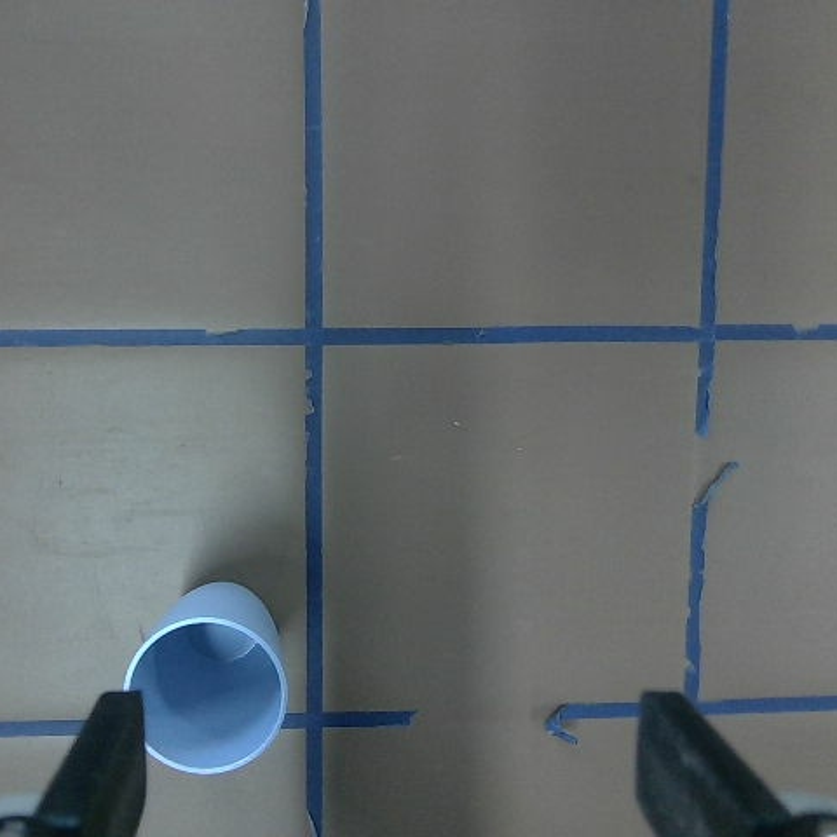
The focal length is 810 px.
I need to know whether the cup @ (x=206, y=672) is less than 80 centimeters from the hand's fingertips. Reply YES or NO. -> YES.
